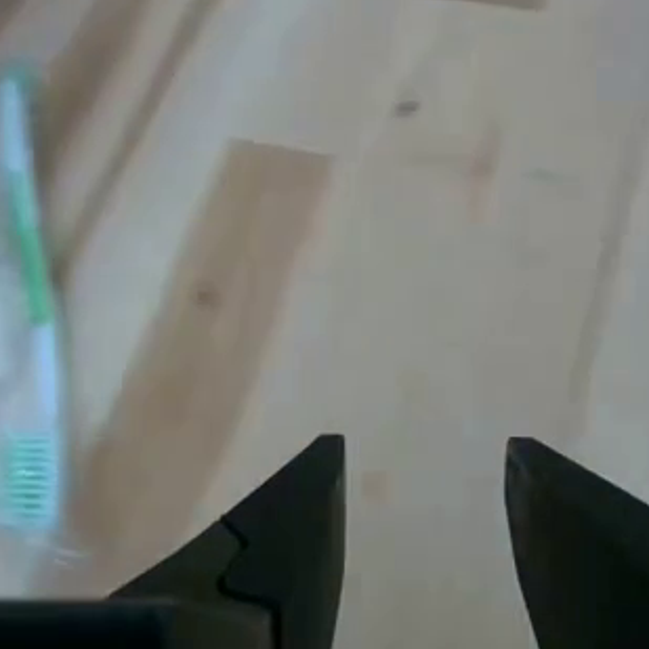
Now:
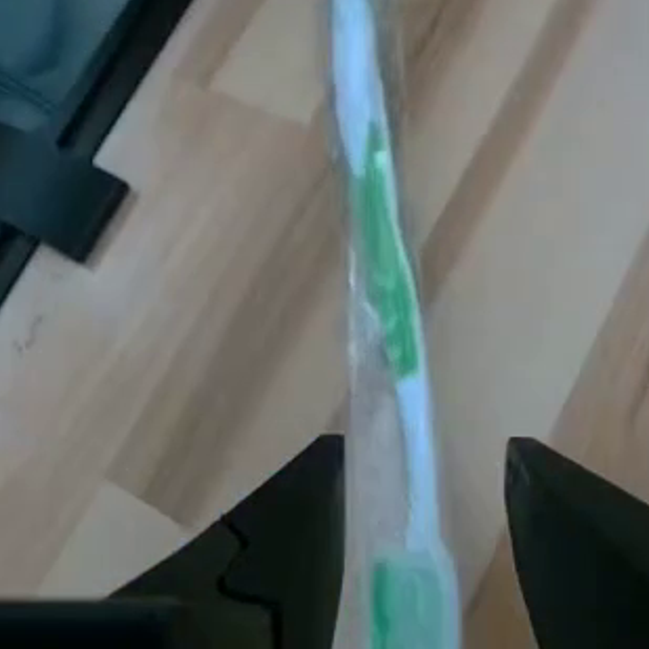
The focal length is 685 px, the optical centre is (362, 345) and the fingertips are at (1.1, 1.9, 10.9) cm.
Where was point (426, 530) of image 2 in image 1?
[46, 420]
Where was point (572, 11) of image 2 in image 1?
[158, 84]
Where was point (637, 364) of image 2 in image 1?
[186, 300]
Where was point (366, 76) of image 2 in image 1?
[18, 144]
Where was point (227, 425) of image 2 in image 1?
out of view
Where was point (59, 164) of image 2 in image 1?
out of view
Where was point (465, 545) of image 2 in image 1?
[74, 429]
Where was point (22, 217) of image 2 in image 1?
out of view
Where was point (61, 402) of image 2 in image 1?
out of view
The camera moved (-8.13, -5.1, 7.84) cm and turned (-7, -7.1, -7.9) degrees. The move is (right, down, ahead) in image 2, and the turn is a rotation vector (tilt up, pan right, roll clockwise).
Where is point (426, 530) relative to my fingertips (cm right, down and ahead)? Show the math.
Same point in image 1: (46, 420)
Lens distortion: small
With the camera's turn undone = (46, 420) rotated by (7, 7.1, 7.9) degrees = (143, 298)
Disparity in x = 143 - 426 = -283 px
Pixels from centre = 143 - 362 = -219 px
Depth = (focal length × move right - pixels from centre × move ahead) / disparity = (685 × (-8.13) - (-219) × 7.84) / (-283) = (-5569.05 - (-1716.96)) / (-283) = -3852.09 / (-283) = 13.6 cm
Right of the camera = (x - centre x) × depth / focal length = (426 - 362) × 13.6 / 685 = 1.3 cm
Down from the camera = (y - centre y) × depth / focal length = (530 - 345) × 13.6 / 685 = 3.7 cm
From the fingertips = (right, down, depth) - fingertips = (1.3, 3.7, 13.6) - (1.1, 1.9, 10.9) = (0.2, 1.8, 2.7) cm
Would closing now pinch that exact spot? no
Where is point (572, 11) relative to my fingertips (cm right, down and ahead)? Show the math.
Same point in image 1: (158, 84)
Lens distortion: small
With the camera's turn undone = (158, 84) rotated by (7, 7.1, 7.9) degrees = (283, -30)
Disparity in x = 283 - 572 = -289 px
Pixels from centre = 283 - 362 = -79 px
Depth = (focal length × move right - pixels from centre × move ahead) / disparity = (685 × (-8.13) - (-79) × 7.84) / (-289) = (-5569.05 - (-619.36)) / (-289) = -4949.69 / (-289) = 17.1 cm
Right of the camera = (x - centre x) × depth / focal length = (572 - 362) × 17.1 / 685 = 5.2 cm
Down from the camera = (y - centre y) × depth / focal length = (11 - 345) × 17.1 / 685 = -8.3 cm
From the fingertips = (right, down, depth) - fingertips = (5.2, -8.3, 17.1) - (1.1, 1.9, 10.9) = (4.1, -10.2, 6.2) cm
Would closing now pinch that exact spot? no
